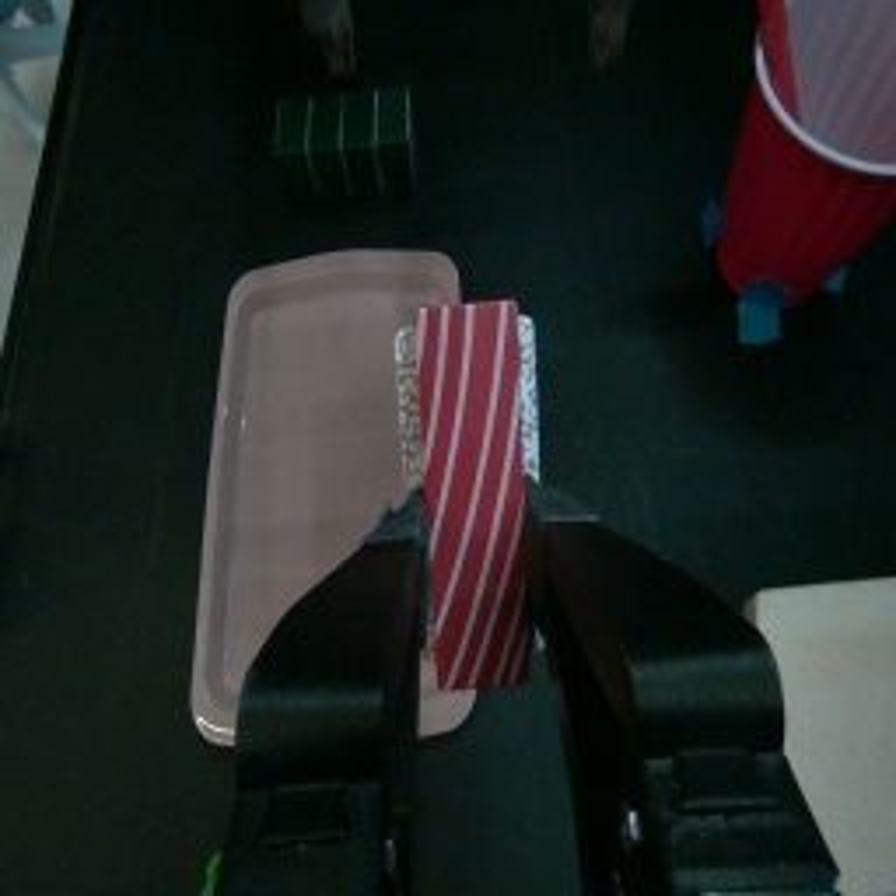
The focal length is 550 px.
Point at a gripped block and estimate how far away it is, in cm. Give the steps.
Pixel: (467, 495)
Opposite edges: (429, 498), (523, 494)
Size in the image = sqrt((523 - 429)^2 + (498 - 494)^2) = 94 px
Actual size ≈ 2.0 cm
Depth = focal length * actual size / size in the image = 550 * 2.0 / 94 = 11.7 cm
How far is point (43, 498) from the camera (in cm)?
30.4
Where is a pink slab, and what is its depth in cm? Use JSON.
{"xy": [316, 460], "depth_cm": 29.8}
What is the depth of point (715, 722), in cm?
6.2
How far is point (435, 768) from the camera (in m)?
0.249
